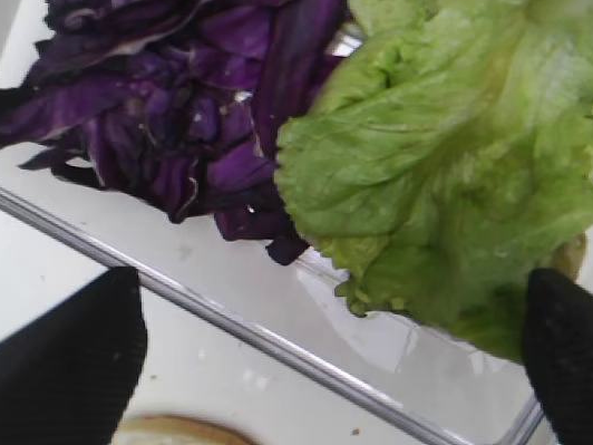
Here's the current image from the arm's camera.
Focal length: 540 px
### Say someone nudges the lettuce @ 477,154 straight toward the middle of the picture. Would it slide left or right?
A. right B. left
B.

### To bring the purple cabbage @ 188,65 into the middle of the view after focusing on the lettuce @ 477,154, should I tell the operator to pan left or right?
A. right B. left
B.

